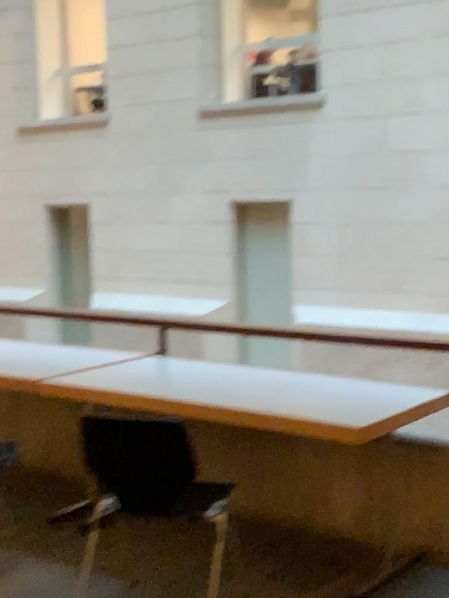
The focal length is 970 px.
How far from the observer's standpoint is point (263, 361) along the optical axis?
4792 millimetres

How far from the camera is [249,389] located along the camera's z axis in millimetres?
4137

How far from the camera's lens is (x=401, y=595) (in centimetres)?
381

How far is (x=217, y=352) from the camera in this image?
4948 millimetres

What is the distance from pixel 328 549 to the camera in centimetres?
430

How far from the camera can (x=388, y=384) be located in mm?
4214

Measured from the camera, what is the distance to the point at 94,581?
3979mm

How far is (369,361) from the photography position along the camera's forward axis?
4855 millimetres

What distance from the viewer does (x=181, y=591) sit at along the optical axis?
12.7 ft
